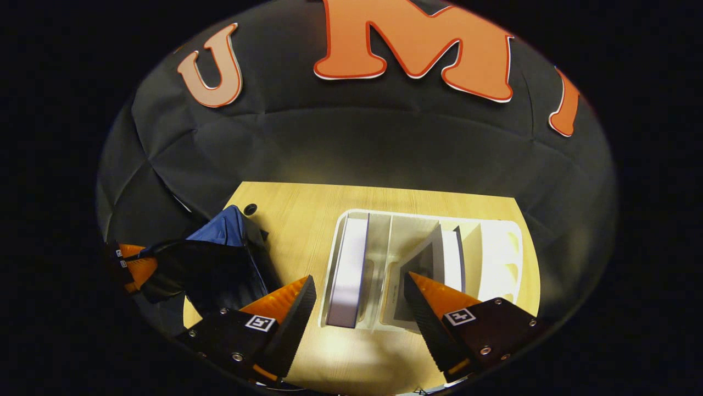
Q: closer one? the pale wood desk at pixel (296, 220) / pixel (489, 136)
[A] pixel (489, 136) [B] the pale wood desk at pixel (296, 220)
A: A
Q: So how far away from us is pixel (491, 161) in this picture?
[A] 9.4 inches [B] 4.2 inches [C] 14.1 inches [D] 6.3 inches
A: C
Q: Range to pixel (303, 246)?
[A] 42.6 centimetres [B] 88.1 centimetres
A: A
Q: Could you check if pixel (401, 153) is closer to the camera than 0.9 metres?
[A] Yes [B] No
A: A
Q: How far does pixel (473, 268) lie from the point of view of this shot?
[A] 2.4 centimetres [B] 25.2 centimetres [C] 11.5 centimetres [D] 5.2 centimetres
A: B
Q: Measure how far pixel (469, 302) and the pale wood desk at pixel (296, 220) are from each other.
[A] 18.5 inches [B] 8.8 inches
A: A
